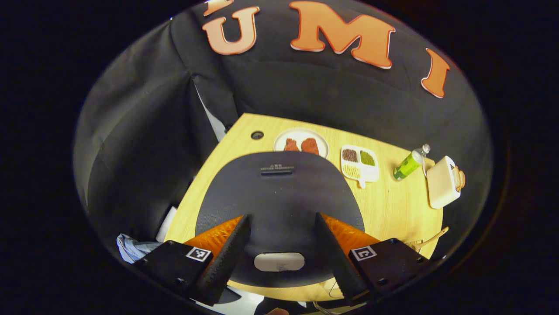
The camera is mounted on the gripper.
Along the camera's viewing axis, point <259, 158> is 26.3 cm out.
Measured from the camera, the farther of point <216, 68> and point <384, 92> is point <216, 68>.
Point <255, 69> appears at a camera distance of 48.6 cm.
